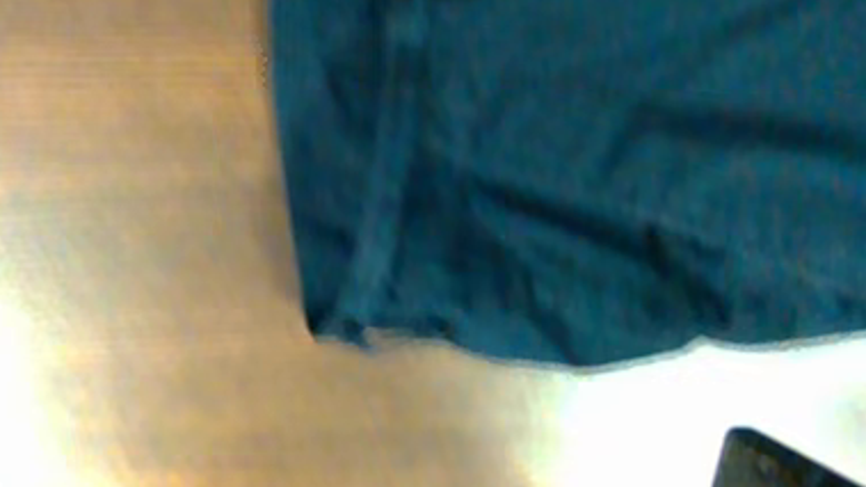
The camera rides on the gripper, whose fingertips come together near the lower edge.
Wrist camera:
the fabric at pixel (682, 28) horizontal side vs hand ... Right
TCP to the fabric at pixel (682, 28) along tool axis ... 17.4 cm
